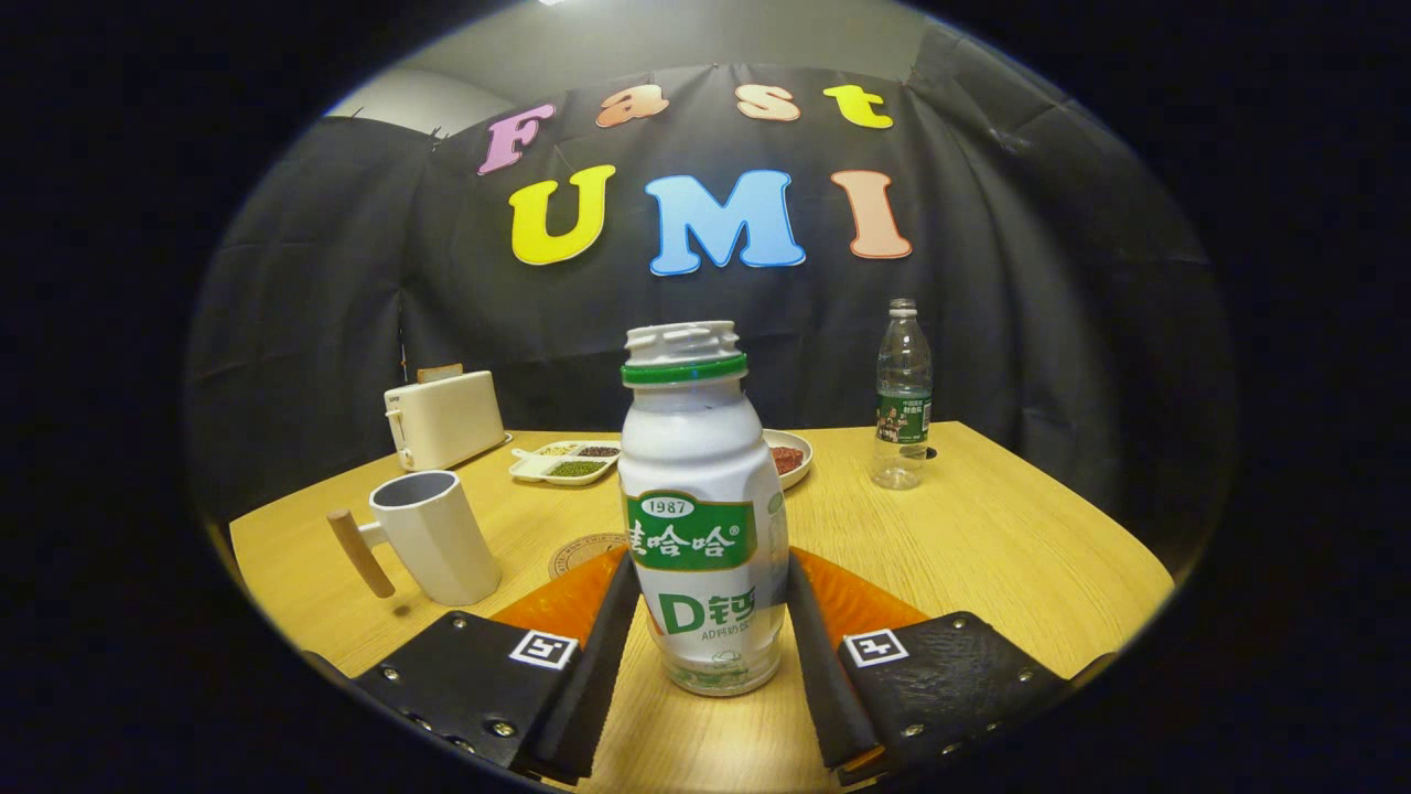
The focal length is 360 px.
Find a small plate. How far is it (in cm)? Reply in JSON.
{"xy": [781, 439], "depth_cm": 50.3}
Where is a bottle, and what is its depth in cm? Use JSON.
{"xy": [698, 475], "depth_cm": 9.6}
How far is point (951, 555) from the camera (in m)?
0.21
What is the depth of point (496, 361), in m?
0.88
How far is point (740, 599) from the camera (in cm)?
10.0
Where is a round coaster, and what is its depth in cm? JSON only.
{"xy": [560, 560], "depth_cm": 26.0}
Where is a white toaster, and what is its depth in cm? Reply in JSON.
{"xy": [443, 411], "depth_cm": 51.5}
